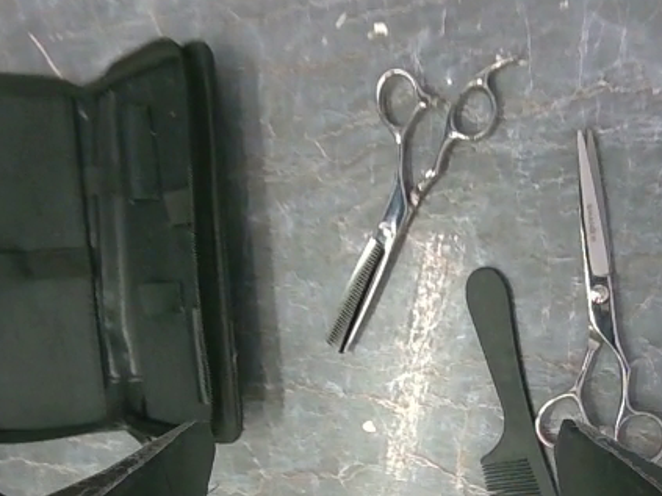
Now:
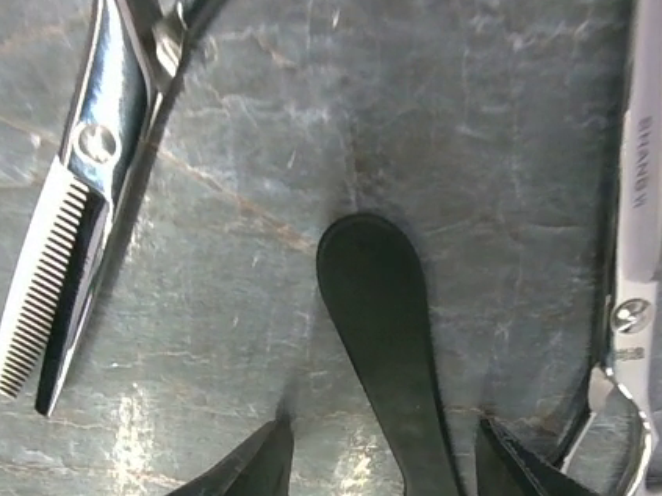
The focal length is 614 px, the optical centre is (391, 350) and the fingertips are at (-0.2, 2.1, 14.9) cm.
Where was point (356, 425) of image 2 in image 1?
[479, 368]
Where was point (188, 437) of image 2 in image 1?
[398, 374]
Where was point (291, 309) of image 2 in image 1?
[451, 303]
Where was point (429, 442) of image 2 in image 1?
[515, 385]
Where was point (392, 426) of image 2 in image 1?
[496, 376]
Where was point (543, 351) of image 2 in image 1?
[567, 322]
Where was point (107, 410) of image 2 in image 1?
[366, 358]
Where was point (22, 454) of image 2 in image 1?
[326, 384]
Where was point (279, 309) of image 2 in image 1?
[446, 303]
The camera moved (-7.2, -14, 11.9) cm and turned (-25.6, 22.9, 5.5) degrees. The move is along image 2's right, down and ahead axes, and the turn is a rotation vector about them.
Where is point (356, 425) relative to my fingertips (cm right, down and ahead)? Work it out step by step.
In image 1: (479, 368)
Lens distortion: small
Without the rotation = (479, 368) rotated by (25.6, -22.9, -5.5) degrees = (208, 74)
Parallax in y = 74 - 425 = -351 px
Pixels from centre = 74 - 350 = -276 px
Depth = (focal length * move down - pixels from centre * move ahead) / parallax = (614 * (-14) - (-276) * 11.9) / (-351) = (-8596 - (-3284.4)) / (-351) = -5311.6 / (-351) = 15.1 cm
Right of the camera = (x - centre x) * depth / focal length = (356 - 391) * 15.1 / 614 = -0.9 cm
Down from the camera = (y - centre y) * depth / focal length = (425 - 350) * 15.1 / 614 = 1.8 cm
Offset = (right, down, depth) - fingertips = (-0.9, 1.8, 15.1) - (-0.2, 2.1, 14.9) = (-0.7, -0.3, 0.2) cm
Between the fingers? yes
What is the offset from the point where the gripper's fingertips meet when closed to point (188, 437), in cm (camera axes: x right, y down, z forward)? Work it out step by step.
In image 1: (398, 374)
Lens distortion: small
Without the rotation = (398, 374) rotated by (25.6, -22.9, -5.5) degrees = (111, 83)
Parallax in y = 83 - 437 = -354 px
Pixels from centre = 83 - 350 = -267 px
Depth = (focal length * move down - pixels from centre * move ahead) / parallax = (614 * (-14) - (-267) * 11.9) / (-354) = (-8596 - (-3177.3)) / (-354) = -5418.7 / (-354) = 15.3 cm
Right of the camera = (x - centre x) * depth / focal length = (188 - 391) * 15.3 / 614 = -5.1 cm
Down from the camera = (y - centre y) * depth / focal length = (437 - 350) * 15.3 / 614 = 2.2 cm
Offset = (right, down, depth) - fingertips = (-5.1, 2.2, 15.3) - (-0.2, 2.1, 14.9) = (-4.9, 0.1, 0.4) cm
Between the fingers? maybe
